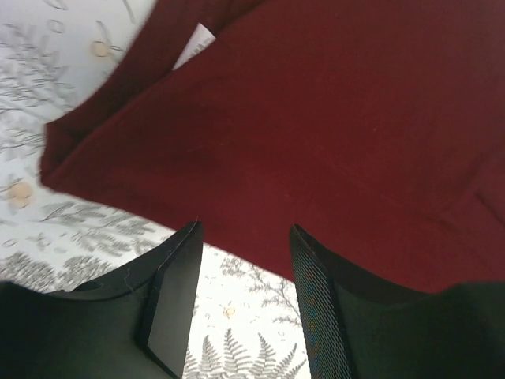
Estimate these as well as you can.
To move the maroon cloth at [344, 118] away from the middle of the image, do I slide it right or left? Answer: Right.
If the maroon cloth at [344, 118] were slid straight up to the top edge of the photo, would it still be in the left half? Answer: No.
